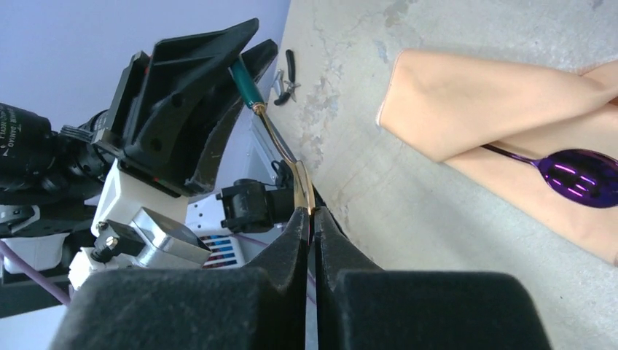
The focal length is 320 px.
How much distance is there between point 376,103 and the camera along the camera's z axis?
1.358ft

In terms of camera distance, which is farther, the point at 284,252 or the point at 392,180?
the point at 392,180

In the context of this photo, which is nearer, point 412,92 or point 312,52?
point 412,92

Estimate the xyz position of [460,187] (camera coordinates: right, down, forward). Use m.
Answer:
(0.148, 0.007, 0.321)

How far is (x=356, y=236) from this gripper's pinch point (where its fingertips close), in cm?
34.0

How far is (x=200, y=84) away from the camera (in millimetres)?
210

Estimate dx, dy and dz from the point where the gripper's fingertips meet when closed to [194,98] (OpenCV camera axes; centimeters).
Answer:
(-7.8, -6.9, 5.9)

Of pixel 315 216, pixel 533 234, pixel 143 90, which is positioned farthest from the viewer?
pixel 533 234

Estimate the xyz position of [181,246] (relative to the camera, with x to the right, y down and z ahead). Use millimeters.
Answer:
(-80, 40, 189)

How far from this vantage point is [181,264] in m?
0.19

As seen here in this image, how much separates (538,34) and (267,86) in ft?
1.83

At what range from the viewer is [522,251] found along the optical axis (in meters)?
0.27

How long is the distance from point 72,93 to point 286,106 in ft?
1.28

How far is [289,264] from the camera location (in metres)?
0.08

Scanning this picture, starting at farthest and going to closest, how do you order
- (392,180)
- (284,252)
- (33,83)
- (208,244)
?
(208,244) → (33,83) → (392,180) → (284,252)

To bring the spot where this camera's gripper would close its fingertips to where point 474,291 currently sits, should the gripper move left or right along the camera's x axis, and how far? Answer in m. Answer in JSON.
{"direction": "right", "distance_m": 0.018}

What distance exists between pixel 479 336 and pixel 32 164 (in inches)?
11.37

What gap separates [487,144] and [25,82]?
2.301ft

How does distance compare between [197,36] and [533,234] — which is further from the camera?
[533,234]

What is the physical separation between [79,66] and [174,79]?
0.47 m

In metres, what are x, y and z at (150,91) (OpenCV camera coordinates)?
(-0.111, -0.060, 0.211)

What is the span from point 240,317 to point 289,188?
563mm

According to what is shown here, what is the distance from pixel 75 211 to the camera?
272 mm

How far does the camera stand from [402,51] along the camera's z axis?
0.34 m

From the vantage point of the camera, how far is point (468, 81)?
0.28m

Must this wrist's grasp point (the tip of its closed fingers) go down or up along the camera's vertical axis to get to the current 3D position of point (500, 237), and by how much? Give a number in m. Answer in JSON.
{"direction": "down", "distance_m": 0.037}

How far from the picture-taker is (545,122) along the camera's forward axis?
21.6 centimetres
